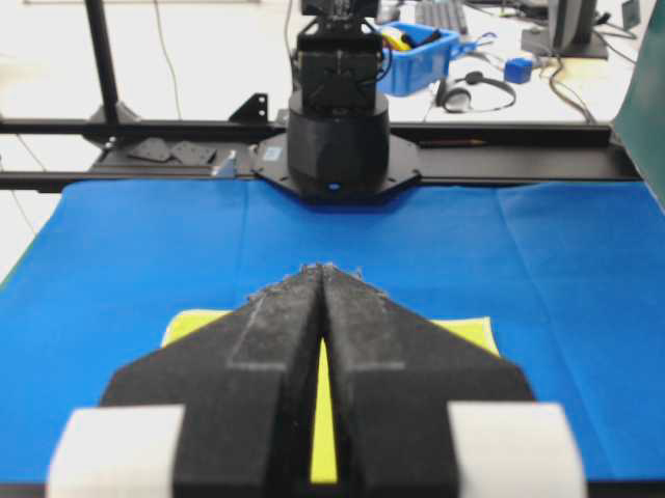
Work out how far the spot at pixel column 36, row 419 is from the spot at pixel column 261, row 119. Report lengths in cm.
Straight line: 94.3 cm.

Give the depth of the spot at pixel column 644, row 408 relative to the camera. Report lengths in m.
Roughly 0.524 m from the viewpoint.

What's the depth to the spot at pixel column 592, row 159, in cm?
Approximately 94.2 cm.

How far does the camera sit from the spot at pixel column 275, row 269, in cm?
The depth is 68.9 cm.

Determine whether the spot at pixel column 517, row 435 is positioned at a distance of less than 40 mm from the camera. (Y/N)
N.

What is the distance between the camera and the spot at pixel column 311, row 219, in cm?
It's roughly 78.0 cm from the lens.

